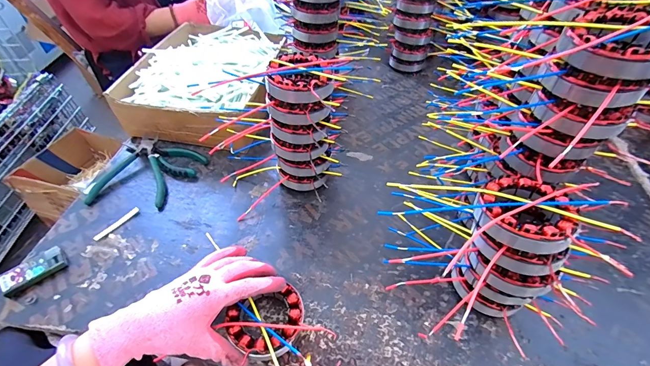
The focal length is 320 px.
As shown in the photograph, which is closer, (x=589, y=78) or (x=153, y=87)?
(x=589, y=78)

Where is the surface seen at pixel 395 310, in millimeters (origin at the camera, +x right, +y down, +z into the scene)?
(88, 159, 392)

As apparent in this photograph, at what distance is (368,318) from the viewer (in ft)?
1.26

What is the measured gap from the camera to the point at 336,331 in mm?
372

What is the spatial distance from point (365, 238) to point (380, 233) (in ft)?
0.08

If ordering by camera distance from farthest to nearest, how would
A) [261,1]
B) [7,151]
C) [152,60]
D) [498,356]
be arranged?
[7,151], [261,1], [152,60], [498,356]

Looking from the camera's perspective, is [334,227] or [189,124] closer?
[334,227]

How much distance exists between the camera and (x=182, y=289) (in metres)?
0.32

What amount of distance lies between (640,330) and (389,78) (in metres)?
0.62

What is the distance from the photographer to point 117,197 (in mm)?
493

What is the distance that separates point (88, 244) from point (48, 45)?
1.75 m

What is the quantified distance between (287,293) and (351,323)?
85 millimetres

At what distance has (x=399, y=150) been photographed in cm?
59.9

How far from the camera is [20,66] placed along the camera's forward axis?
110.0 centimetres

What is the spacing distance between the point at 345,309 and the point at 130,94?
508mm

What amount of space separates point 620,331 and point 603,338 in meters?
0.03

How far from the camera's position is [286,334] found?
342mm

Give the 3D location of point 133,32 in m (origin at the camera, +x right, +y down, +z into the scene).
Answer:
(-0.495, -0.389, 0.814)

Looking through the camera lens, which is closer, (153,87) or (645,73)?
(645,73)

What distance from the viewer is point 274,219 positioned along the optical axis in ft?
1.57

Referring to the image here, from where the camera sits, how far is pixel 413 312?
0.39 metres

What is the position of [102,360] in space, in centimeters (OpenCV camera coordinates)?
(-18.9, 15.1, 26.7)

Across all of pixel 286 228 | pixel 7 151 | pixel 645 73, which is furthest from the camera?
pixel 7 151
